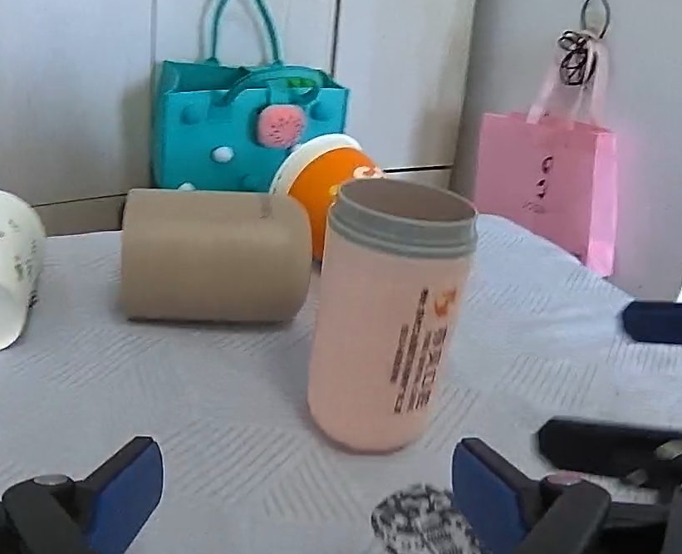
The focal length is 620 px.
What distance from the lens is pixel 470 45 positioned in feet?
4.340

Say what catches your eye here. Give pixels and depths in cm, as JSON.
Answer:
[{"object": "pink cup", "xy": [392, 322], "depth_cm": 24.1}]

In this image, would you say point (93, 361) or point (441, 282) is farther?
point (93, 361)

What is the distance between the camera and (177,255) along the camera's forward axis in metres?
0.320

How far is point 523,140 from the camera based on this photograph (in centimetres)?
111.0

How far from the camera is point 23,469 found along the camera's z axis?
0.233 m

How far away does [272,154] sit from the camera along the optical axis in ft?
3.073

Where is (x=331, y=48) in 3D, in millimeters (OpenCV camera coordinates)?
(-13, -438, 1133)

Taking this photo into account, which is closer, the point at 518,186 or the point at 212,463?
the point at 212,463

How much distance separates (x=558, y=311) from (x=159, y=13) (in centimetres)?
82.2

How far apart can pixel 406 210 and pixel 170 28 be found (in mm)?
862

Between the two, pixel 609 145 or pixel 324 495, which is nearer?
pixel 324 495

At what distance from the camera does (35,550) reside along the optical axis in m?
0.070

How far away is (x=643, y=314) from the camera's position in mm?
243

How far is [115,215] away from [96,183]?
72 millimetres

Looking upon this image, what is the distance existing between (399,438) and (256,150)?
0.716 meters

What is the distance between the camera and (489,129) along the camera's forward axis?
1.164 m

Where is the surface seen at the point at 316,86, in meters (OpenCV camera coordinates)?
(-0.034, -0.285, 0.898)
